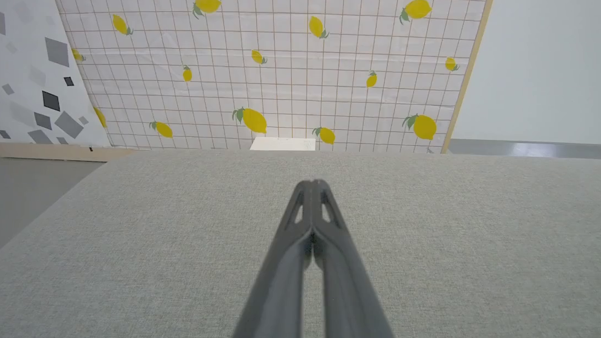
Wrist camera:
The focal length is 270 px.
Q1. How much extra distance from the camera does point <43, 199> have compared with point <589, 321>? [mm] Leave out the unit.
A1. 663

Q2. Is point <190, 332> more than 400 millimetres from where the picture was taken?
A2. No.

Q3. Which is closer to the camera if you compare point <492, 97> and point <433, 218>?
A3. point <433, 218>

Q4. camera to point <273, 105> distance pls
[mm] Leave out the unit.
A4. 885

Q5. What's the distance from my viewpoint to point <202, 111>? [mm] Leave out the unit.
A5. 909

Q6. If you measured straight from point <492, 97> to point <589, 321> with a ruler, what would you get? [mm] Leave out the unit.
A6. 1032

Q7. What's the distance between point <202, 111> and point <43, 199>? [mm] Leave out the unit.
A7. 596

